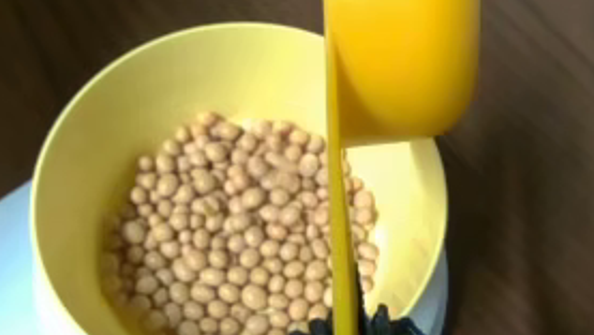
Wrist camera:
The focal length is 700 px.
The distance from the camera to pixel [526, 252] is 28.8 cm.
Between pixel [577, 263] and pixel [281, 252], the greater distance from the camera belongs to pixel [577, 263].
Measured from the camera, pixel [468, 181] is 30.2 cm away.
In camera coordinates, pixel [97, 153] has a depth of 22.5 cm.
